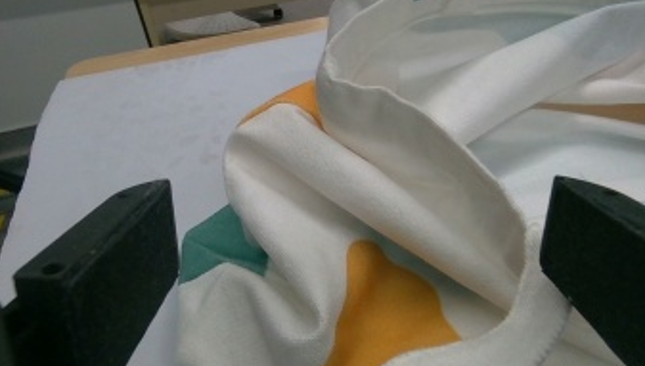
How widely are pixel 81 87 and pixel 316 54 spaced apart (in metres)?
0.219

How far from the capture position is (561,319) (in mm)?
89

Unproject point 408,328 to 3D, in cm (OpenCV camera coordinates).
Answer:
(3.3, 5.5, 16.0)

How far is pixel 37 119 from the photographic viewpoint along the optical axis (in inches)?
52.35

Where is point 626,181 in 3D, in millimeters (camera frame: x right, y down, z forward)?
(176, -1, 242)

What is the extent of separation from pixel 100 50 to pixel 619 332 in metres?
1.481

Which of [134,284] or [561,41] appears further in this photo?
[561,41]

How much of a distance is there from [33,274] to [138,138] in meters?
0.263

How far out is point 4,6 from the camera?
1108 mm

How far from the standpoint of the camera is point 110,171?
0.273 meters

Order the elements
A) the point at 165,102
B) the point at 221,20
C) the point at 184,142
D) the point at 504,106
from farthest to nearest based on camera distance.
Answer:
the point at 221,20
the point at 165,102
the point at 184,142
the point at 504,106

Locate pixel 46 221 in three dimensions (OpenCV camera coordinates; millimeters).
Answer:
(-162, 23, 239)

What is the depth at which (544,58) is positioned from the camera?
23.4 centimetres

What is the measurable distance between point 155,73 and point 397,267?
1.007 ft

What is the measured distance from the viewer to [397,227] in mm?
160

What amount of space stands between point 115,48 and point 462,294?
1.402m

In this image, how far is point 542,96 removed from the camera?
24.4 centimetres

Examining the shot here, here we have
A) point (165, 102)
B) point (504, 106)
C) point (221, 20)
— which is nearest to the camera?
point (504, 106)

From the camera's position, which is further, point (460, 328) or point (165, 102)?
point (165, 102)

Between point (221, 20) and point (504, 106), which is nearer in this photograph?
point (504, 106)

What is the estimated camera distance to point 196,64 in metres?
0.395

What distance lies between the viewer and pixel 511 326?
8.8 centimetres

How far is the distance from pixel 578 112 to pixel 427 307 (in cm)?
17.9
